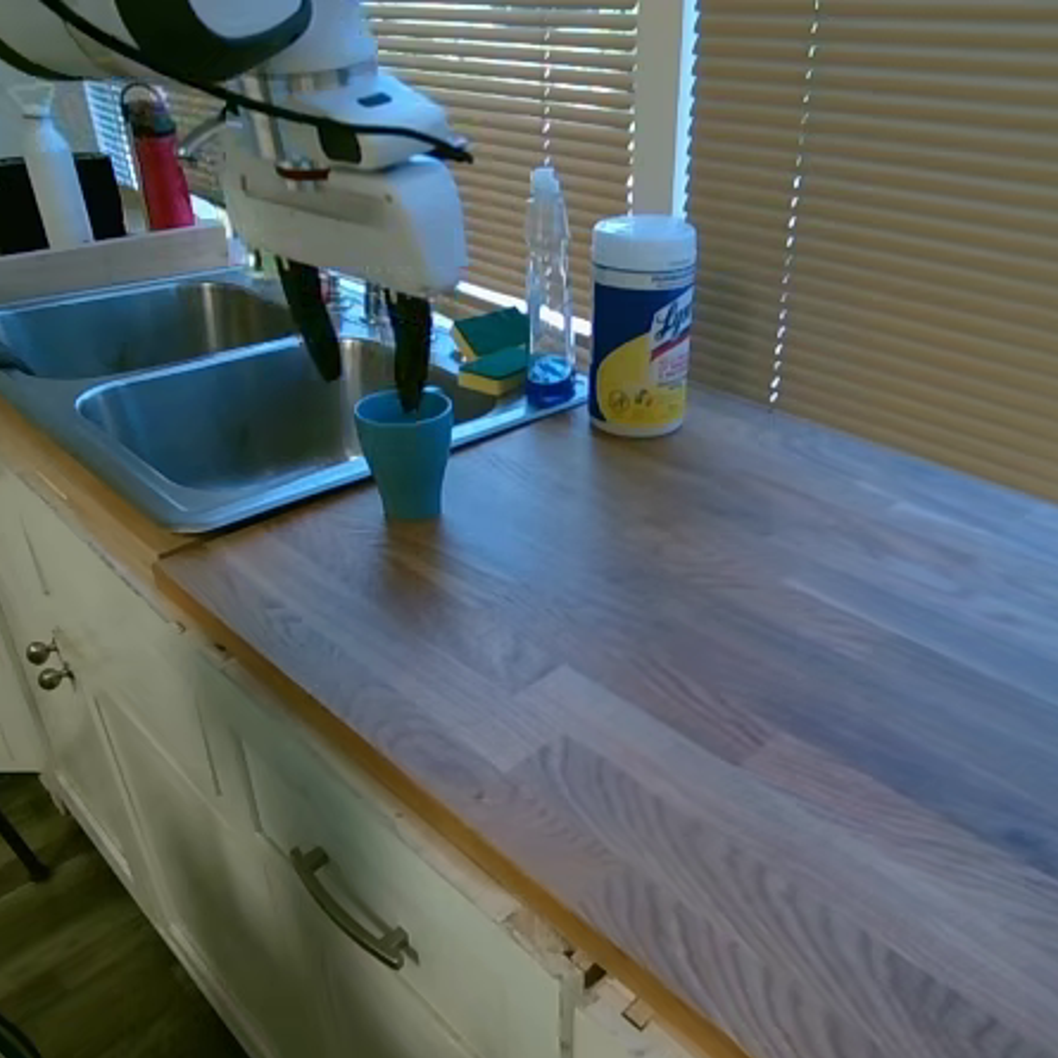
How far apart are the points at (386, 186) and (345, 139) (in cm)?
3.2
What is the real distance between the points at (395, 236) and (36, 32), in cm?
20.0
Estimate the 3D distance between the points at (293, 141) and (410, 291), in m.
0.107
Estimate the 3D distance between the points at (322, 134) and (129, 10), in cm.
12.1
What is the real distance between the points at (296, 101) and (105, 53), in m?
0.100
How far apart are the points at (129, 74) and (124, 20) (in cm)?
4.8
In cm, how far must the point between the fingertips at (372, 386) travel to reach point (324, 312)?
6.2
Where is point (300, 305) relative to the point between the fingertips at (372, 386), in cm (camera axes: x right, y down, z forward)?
-4.8, -5.5, -1.7
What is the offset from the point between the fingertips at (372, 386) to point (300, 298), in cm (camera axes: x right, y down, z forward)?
-4.6, -5.9, -2.1
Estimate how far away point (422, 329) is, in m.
0.631
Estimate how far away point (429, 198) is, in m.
0.546
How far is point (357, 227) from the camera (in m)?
0.580
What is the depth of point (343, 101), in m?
0.531
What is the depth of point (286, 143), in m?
0.546
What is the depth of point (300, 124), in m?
0.534
